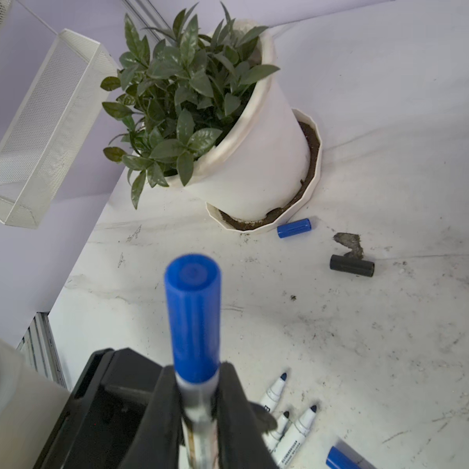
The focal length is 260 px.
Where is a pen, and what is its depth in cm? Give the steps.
Position in the image: (194, 383)
Edges: (174, 361), (219, 361)
Size in the image = 219 − 174 = 45 px
True size ≈ 1.2 cm
Depth = focal length × true size / size in the image = 260 × 1.2 / 45 = 6.9 cm
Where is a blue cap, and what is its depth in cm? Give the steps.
Position in the image: (194, 346)
Edges: (169, 318), (219, 318)
Size in the image = 219 − 169 = 50 px
True size ≈ 1.2 cm
Depth = focal length × true size / size in the image = 260 × 1.2 / 50 = 6.2 cm
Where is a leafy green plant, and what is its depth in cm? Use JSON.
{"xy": [186, 85], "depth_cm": 20.0}
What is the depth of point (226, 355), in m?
0.30
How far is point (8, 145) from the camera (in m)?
0.51
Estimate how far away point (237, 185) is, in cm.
25.5
